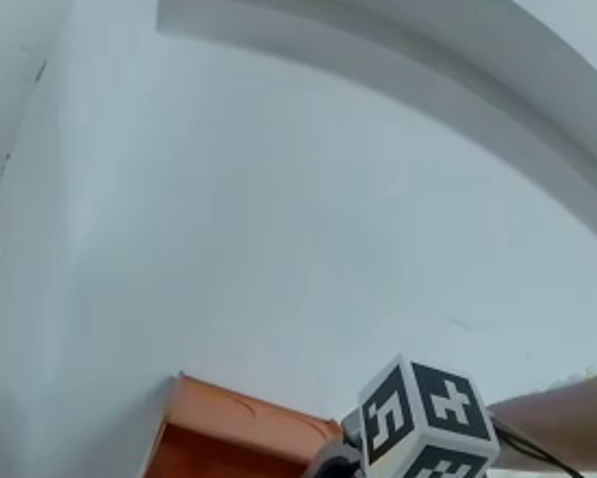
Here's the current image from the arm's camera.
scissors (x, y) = Not in the image.
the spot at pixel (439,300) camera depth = 53.1 cm.
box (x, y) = (229,444)
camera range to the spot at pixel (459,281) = 54.3 cm.
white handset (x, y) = Can't see any white handset.
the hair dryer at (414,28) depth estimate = No hair dryer in view.
